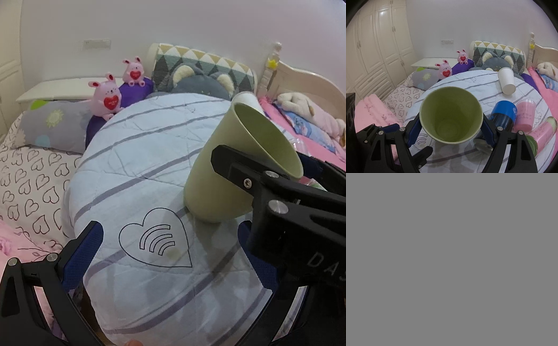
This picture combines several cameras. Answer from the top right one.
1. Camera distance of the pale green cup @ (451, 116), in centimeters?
15.5 cm
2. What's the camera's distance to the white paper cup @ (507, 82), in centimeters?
22.3 cm
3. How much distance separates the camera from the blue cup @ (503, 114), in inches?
5.0 in
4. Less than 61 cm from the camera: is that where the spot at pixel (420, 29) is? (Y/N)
N
